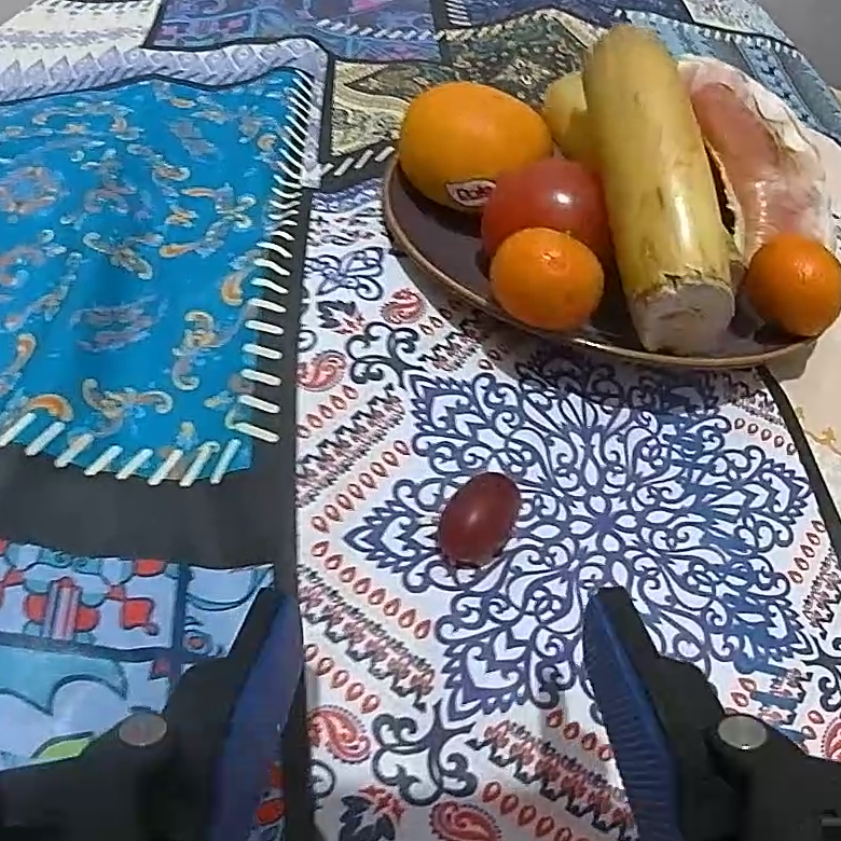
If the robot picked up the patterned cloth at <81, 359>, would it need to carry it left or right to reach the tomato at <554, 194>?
right
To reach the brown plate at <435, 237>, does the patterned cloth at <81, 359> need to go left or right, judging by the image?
right
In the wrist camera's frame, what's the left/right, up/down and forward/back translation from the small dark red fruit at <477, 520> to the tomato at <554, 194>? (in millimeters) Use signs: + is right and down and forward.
28, -102, 32
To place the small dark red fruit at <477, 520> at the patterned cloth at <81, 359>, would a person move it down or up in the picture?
up
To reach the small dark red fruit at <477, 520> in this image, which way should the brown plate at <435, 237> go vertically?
down
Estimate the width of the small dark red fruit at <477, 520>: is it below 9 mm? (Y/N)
N
